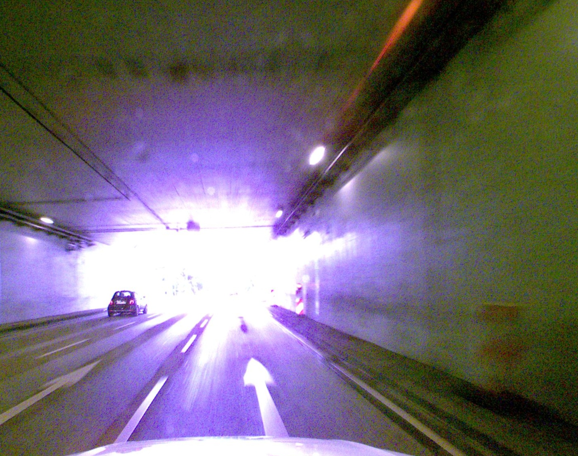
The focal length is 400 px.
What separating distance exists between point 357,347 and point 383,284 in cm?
146

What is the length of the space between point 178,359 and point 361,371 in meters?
3.65

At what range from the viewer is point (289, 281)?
22.3 meters

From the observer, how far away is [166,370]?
22.6 ft

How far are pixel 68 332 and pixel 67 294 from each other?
922cm

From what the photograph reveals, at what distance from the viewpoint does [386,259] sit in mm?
8677

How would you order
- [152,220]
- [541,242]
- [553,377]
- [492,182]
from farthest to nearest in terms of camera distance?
[152,220] > [492,182] > [541,242] > [553,377]

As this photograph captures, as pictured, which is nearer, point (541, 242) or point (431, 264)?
point (541, 242)

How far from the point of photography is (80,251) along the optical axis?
2355cm

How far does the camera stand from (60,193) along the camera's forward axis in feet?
44.8

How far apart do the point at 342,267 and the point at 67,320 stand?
13788 mm

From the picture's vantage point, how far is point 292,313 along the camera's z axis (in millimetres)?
18262

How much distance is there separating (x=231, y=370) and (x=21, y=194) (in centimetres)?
1120

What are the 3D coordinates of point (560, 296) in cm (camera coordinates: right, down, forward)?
(266, 71, 442)

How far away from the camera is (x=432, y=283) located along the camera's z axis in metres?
6.88

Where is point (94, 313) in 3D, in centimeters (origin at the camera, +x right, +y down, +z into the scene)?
(-1139, 486, 2148)

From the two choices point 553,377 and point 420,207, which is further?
point 420,207

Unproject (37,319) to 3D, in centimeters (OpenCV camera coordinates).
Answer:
(-1193, 421, 1699)

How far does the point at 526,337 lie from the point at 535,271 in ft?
2.43

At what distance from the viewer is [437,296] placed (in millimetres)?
6693

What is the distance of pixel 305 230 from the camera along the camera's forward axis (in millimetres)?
17440

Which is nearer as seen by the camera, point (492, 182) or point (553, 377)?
point (553, 377)

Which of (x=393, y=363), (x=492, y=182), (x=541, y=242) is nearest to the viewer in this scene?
(x=541, y=242)
